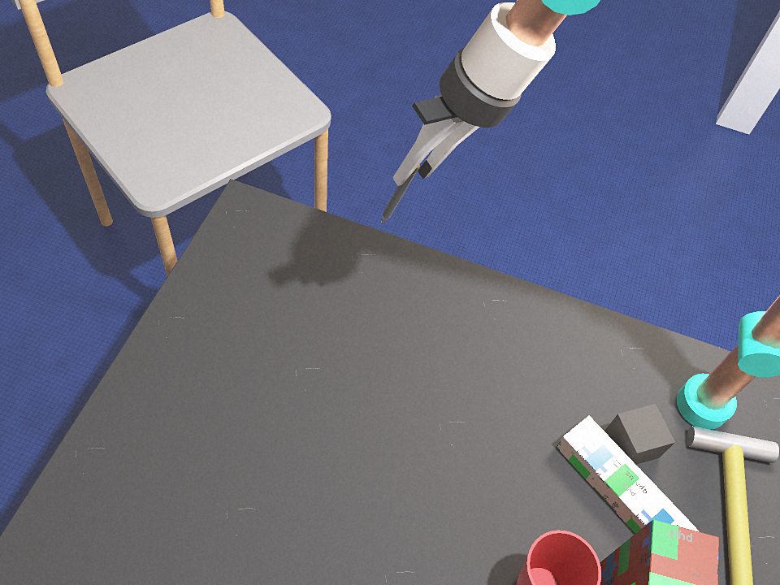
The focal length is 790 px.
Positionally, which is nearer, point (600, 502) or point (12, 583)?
point (12, 583)

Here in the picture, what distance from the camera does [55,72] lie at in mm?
1548

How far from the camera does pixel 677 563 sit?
75.4 centimetres

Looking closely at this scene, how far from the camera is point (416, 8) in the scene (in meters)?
2.508

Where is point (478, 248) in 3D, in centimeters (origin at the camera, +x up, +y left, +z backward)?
(11.4, -22.6, -201.6)

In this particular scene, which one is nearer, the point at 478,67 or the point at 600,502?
the point at 478,67

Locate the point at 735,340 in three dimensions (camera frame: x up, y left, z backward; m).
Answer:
(-0.117, -0.848, -1.928)

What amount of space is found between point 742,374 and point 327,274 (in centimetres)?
56.2

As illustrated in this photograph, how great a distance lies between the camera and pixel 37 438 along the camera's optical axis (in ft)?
5.429

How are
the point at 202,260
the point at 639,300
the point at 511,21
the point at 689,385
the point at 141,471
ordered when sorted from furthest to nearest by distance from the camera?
the point at 639,300, the point at 202,260, the point at 689,385, the point at 141,471, the point at 511,21

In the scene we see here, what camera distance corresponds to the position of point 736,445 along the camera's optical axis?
39.92 inches

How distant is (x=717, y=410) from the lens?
1.028 metres

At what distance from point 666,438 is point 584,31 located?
6.111 ft

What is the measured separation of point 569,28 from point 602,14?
14.5 centimetres

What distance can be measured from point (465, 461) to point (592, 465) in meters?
0.157

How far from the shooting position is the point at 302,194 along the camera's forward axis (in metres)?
2.064

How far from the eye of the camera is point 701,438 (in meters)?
1.016
